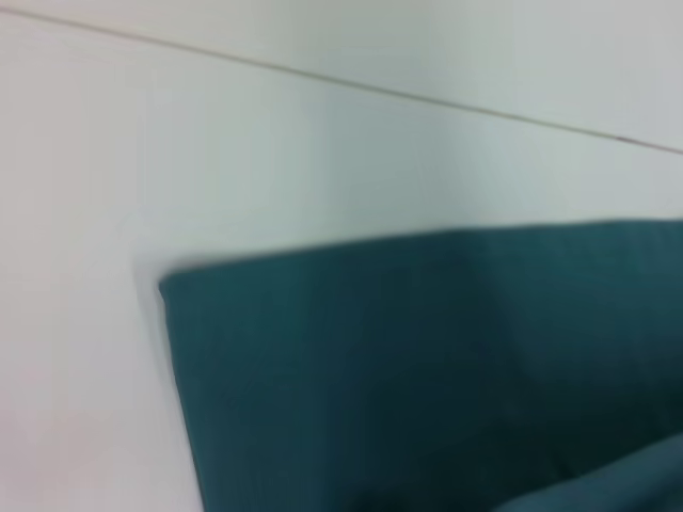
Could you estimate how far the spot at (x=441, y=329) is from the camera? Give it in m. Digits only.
0.352
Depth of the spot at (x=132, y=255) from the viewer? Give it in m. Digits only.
0.290
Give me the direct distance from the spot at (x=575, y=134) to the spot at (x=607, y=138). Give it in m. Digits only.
0.034
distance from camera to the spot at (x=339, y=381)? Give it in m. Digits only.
0.312
